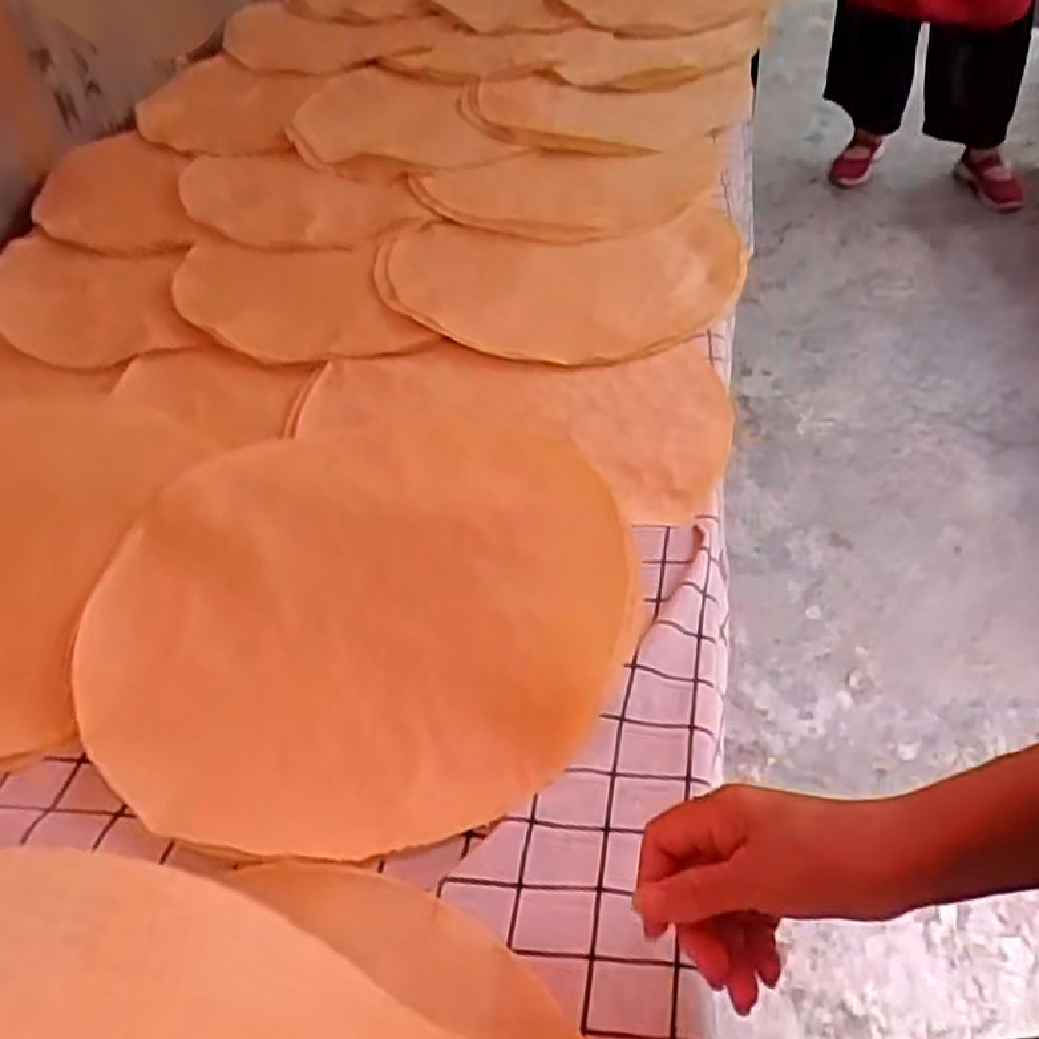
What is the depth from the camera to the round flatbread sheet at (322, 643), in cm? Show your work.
Edge pixels: (75, 639), (636, 639)
Actual size parallel to the image plane ≈ 37.0 cm
Size in the image = 636 − 75 = 561 px
Focal length ≈ 970 px
Distance = focal length × actual size / size in the image = 970 × 37.0 / 561 = 64.0 cm
